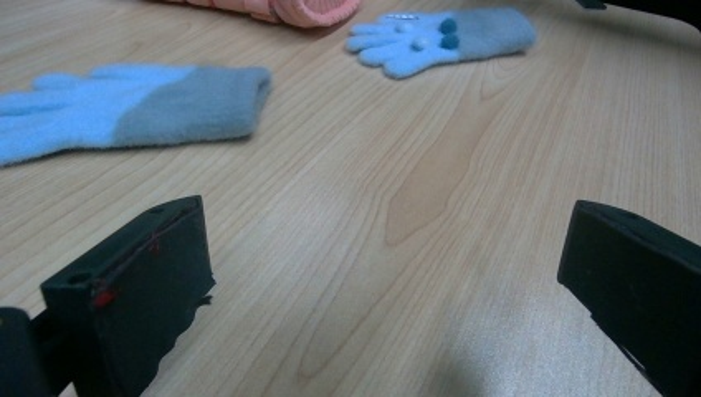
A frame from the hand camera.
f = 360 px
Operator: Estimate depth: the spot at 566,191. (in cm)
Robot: 17.1 cm
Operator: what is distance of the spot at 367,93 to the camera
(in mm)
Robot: 218 mm
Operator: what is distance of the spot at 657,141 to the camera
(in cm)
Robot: 20.1 cm
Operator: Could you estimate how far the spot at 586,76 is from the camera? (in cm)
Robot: 24.7 cm
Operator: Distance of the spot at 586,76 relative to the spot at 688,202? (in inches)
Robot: 4.5 in
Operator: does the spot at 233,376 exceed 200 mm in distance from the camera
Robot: nope
